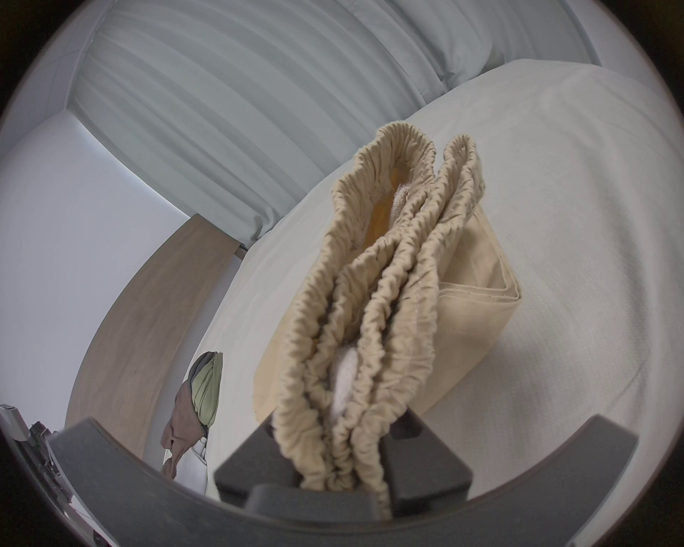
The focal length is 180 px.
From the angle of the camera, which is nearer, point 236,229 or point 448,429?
point 448,429

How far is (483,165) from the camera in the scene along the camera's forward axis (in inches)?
6.68

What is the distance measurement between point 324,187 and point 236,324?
612mm

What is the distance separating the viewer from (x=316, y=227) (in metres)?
0.46

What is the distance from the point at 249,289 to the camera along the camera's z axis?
58.5 centimetres

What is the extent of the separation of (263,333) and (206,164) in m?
1.11

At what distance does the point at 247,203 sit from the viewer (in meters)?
1.03

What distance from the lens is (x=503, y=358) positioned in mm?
77

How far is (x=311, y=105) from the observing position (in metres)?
0.65

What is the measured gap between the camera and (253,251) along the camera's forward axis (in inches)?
40.61

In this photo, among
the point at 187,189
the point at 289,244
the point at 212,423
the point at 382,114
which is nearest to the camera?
the point at 212,423

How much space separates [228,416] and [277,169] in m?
1.04

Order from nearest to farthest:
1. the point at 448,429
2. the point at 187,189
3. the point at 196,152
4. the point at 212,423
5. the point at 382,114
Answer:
the point at 448,429, the point at 212,423, the point at 382,114, the point at 196,152, the point at 187,189

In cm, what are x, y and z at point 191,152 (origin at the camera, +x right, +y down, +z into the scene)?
(-86.3, -70.1, 75.6)

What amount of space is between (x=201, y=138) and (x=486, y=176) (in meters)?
1.24

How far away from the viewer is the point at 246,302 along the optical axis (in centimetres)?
51.5

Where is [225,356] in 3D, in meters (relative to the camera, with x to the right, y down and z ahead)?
(-0.292, 0.208, 0.397)

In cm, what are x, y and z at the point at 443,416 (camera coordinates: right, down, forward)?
(5.9, 8.3, 8.2)

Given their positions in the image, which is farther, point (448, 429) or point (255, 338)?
point (255, 338)

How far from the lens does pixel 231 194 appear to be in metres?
0.96

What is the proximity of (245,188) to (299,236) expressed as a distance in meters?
0.75

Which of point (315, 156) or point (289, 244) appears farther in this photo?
point (315, 156)

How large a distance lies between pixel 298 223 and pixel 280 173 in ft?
1.57
